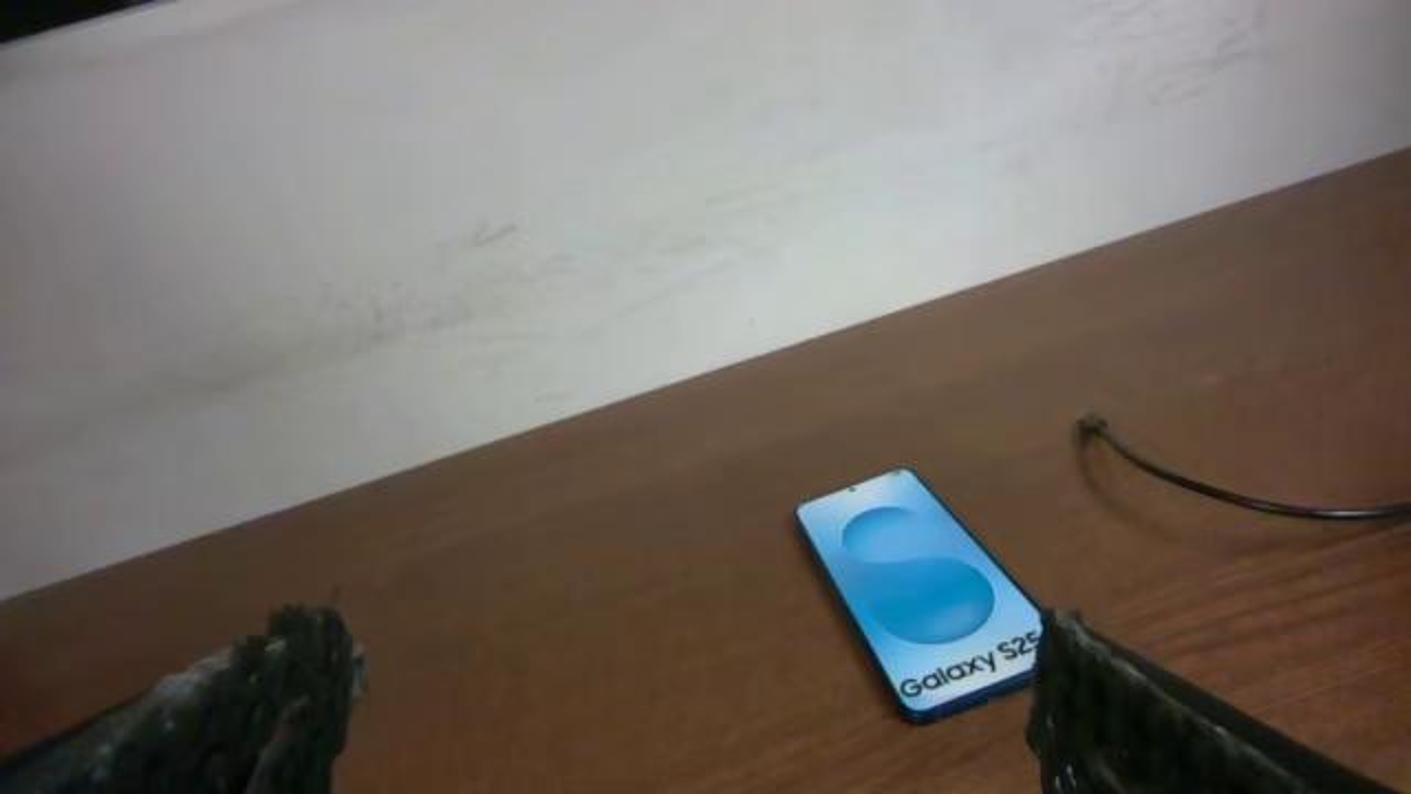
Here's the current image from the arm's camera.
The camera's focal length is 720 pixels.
<question>What does the phone near (938, 605) measure across?</question>
<answer>7.5 centimetres</answer>
<question>Tell me how far into the scene the phone near (938, 605) sits, measured from the camera.</question>
<answer>33.0 centimetres</answer>
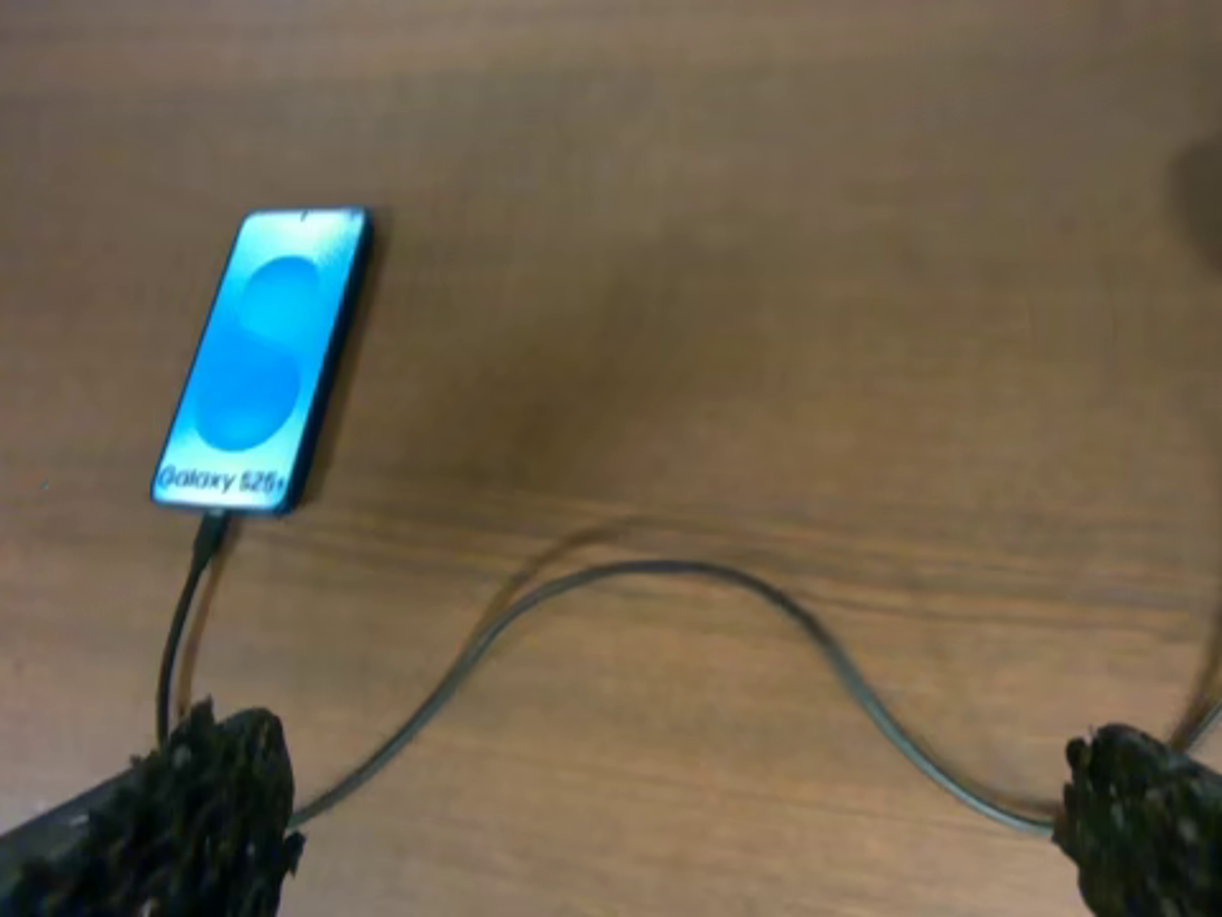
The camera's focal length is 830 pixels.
<question>Tell me how far into the scene the phone near (232, 467) sits, measured from the camera.</question>
<answer>37.6 centimetres</answer>
